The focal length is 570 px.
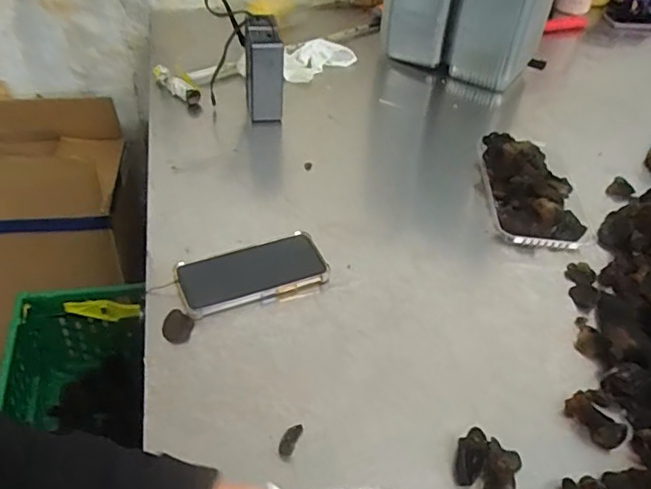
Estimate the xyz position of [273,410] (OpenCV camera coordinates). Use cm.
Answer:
(-4.9, 15.6, 53.9)

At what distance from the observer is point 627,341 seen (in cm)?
60.2

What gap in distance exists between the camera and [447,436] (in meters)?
0.527

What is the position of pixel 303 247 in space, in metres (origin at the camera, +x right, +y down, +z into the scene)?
(-0.026, 0.003, 0.688)

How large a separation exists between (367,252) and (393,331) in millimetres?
129

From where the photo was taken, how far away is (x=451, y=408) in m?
0.547

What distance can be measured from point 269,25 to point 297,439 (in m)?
0.618

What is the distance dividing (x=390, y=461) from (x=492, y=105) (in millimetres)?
755

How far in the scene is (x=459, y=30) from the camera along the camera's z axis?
1.026 m

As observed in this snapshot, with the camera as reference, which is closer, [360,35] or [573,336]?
[573,336]

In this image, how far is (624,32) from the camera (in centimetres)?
135.7

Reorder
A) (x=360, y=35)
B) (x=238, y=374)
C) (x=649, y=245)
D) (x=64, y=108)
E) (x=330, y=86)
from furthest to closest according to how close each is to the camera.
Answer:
(x=64, y=108) > (x=360, y=35) > (x=330, y=86) > (x=649, y=245) > (x=238, y=374)

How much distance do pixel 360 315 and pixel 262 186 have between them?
0.260 meters

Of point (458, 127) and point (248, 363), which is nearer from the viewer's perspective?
point (248, 363)

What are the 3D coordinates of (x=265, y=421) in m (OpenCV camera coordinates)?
(-0.055, 0.163, 0.531)

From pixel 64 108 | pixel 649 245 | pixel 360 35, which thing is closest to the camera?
pixel 649 245

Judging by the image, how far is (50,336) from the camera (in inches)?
38.56

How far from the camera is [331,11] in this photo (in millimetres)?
1253

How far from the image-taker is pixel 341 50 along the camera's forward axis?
1.084 m

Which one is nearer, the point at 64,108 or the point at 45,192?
the point at 45,192

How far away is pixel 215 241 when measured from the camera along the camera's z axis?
69.5 cm

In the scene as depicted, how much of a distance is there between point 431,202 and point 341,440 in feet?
2.426

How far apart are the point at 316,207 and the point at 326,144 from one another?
0.544 feet
